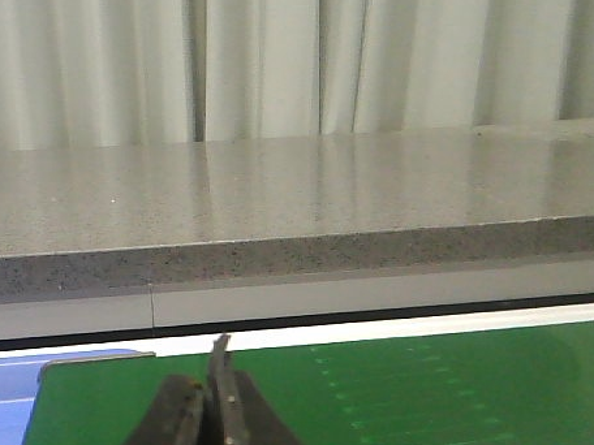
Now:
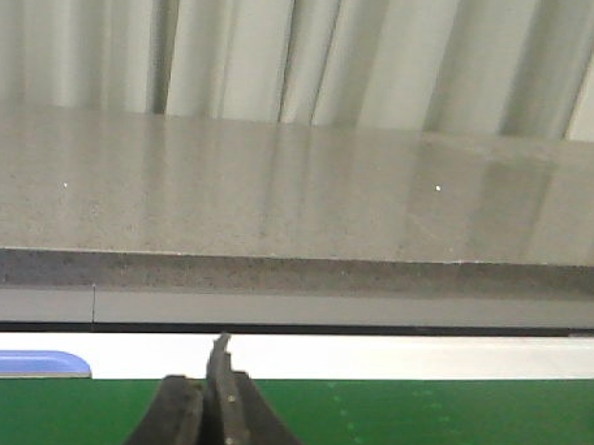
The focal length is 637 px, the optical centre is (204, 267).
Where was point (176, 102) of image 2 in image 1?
[215, 130]
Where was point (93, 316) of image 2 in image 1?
[155, 320]
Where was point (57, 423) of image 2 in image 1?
[125, 398]
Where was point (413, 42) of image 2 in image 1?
[448, 40]
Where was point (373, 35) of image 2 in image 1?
[405, 39]
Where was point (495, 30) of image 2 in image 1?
[532, 17]
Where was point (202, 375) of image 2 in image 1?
hidden
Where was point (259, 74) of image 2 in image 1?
[295, 91]
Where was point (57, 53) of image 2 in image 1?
[96, 95]
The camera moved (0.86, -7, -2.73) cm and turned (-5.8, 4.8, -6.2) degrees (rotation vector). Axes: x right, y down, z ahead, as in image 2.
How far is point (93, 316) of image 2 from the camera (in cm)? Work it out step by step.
In image 1: (155, 320)
Lens distortion: small
Without the rotation = (155, 320) rotated by (5.8, -4.8, 6.2) degrees = (99, 247)
Disparity in y = 247 - 316 = -69 px
Pixels from centre = 247 - 267 = -20 px
Depth = (focal length * move down - pixels from centre * move ahead) / disparity = (637 * (-7) - (-20) * (-2.73)) / (-69) = (-4459 - 54.6) / (-69) = -4513.6 / (-69) = 65.4 cm
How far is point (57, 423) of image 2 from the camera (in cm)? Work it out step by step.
In image 1: (125, 398)
Lens distortion: small
Without the rotation = (125, 398) rotated by (5.8, -4.8, 6.2) degrees = (61, 321)
Disparity in y = 321 - 423 = -102 px
Pixels from centre = 321 - 267 = 54 px
Depth = (focal length * move down - pixels from centre * move ahead) / disparity = (637 * (-7) - 54 * (-2.73)) / (-102) = (-4459 - (-147.42)) / (-102) = -4311.58 / (-102) = 42.3 cm
